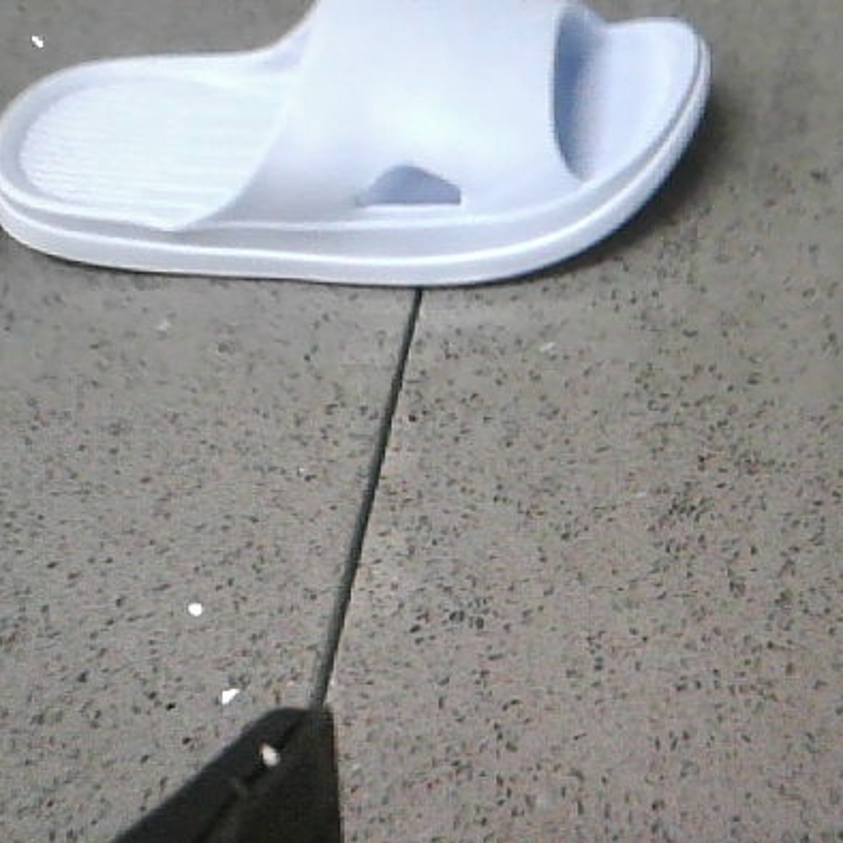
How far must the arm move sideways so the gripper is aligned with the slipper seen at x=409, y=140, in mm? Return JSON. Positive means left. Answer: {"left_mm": 51}
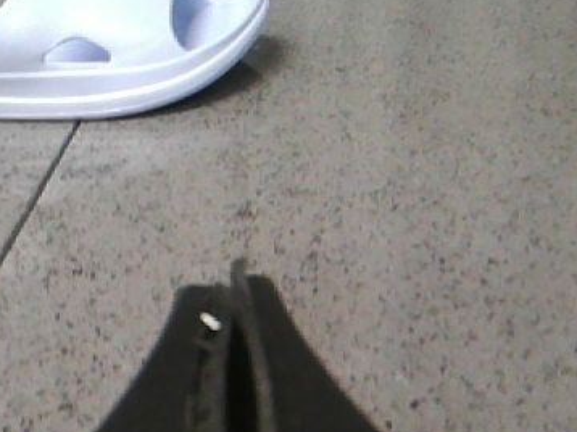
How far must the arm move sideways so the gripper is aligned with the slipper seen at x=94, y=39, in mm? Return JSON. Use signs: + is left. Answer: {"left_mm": 60}
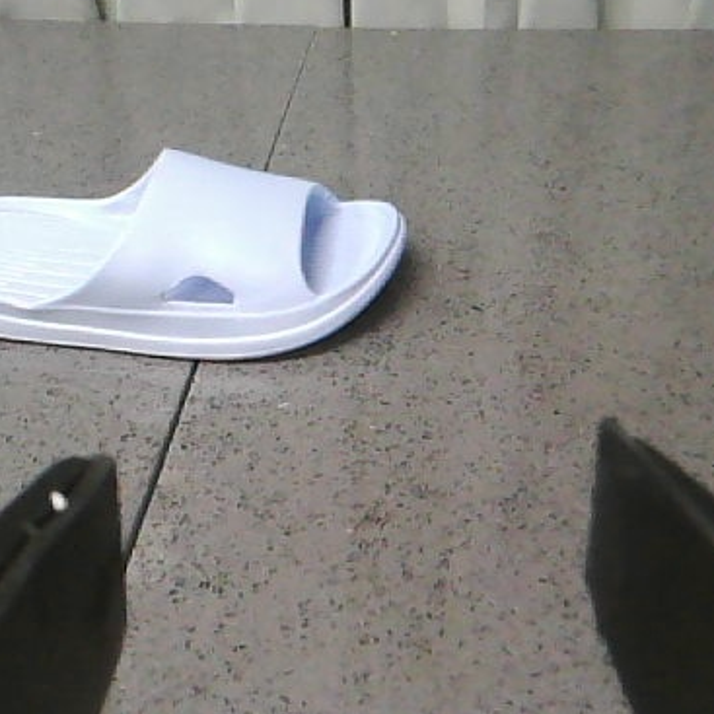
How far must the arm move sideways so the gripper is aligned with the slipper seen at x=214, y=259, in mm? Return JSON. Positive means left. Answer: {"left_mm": 57}
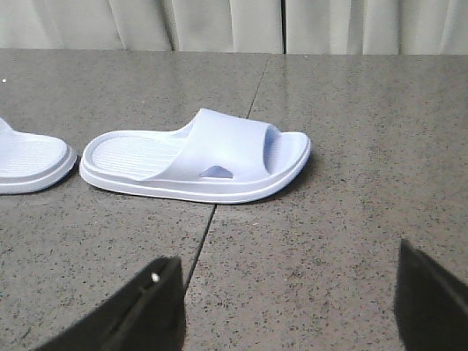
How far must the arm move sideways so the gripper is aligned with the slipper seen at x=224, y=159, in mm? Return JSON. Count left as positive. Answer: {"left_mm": 58}
